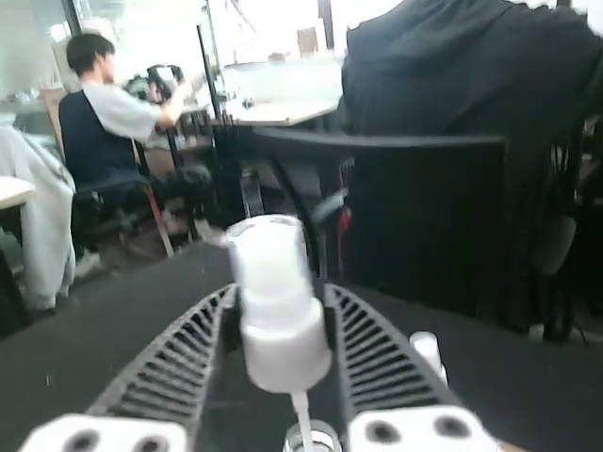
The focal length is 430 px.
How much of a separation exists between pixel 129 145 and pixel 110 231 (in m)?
0.375

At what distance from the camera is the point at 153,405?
3.29 inches

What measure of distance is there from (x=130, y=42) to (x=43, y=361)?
105.76 inches

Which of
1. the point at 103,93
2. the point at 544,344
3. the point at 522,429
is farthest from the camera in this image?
the point at 103,93

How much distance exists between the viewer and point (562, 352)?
1.364 ft

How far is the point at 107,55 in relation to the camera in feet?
5.866

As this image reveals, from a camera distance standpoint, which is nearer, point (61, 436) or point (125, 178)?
point (61, 436)

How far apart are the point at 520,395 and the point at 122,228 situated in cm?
175.8

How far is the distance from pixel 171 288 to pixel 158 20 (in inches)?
102.40

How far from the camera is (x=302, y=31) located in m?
2.401

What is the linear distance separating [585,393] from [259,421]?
0.290m

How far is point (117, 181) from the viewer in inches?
70.38

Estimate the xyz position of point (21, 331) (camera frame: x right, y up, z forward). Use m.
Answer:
(-0.375, -0.153, 0.584)

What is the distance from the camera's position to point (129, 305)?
1.978ft

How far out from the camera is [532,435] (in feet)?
1.134

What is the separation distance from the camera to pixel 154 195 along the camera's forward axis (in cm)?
195.4

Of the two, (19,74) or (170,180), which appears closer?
(170,180)

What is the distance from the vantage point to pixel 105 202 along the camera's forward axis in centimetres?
178.2

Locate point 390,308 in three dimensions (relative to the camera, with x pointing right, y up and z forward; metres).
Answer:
(0.114, -0.106, 0.514)

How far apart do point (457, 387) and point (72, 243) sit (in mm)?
1560

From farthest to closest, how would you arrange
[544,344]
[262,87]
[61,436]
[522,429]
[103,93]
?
1. [262,87]
2. [103,93]
3. [544,344]
4. [522,429]
5. [61,436]

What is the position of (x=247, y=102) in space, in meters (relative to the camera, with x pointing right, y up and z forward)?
(-0.268, 0.650, 2.350)

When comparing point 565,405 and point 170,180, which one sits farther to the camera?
point 170,180
